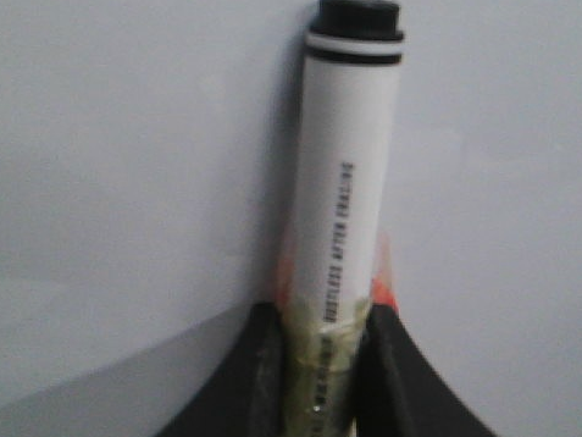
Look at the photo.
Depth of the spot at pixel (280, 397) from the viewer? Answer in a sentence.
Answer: I'd estimate 9.5 cm.
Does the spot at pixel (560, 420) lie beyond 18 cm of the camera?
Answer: yes
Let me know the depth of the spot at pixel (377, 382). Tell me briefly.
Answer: Maybe 9.1 cm.
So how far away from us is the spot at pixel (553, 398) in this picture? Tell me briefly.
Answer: Somewhere near 22.4 cm.
